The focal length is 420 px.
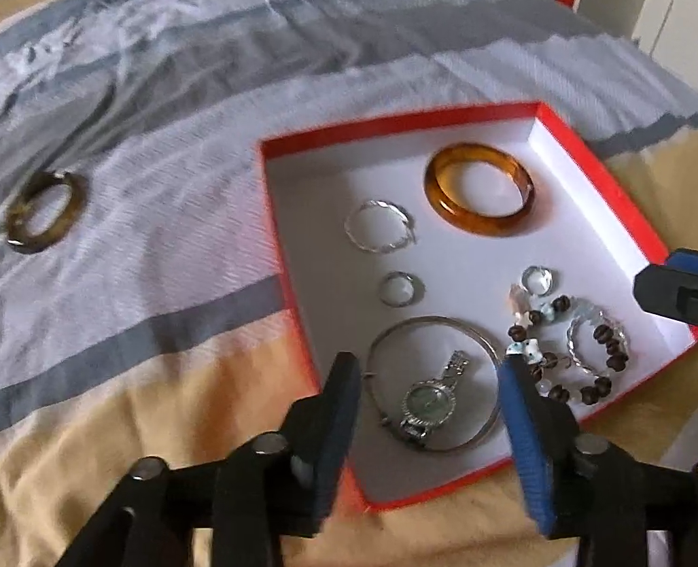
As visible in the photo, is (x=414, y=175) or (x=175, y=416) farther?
(x=414, y=175)

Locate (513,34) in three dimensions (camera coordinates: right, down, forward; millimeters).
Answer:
(188, -303, 414)

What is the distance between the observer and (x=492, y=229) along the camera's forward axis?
241 millimetres

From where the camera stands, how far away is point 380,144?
26.4cm

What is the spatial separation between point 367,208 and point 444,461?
0.154 metres

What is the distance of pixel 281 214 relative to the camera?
0.252 m

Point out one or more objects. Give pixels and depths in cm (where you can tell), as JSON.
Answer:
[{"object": "silver hoop", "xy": [378, 226]}, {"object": "watch", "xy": [429, 402], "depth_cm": 17.9}, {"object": "dark mottled bangle", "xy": [44, 212]}, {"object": "bead bracelet", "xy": [564, 345]}, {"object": "red box", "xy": [394, 125], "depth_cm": 25.4}, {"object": "amber bangle", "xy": [479, 198]}]

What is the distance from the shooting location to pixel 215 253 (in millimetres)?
240

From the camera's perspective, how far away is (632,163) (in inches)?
10.80

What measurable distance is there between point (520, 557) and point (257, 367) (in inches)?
5.77

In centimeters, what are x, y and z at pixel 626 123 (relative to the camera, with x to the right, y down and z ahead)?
(25.4, -15.0, 30.6)

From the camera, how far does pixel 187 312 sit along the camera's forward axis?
0.710 feet

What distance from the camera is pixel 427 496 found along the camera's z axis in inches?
5.57

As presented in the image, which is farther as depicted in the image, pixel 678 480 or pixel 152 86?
pixel 152 86

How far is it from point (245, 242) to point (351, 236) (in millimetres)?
64

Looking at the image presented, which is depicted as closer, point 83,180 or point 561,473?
point 561,473

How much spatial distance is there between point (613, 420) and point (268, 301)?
0.621 feet

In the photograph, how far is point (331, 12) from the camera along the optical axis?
0.454 m
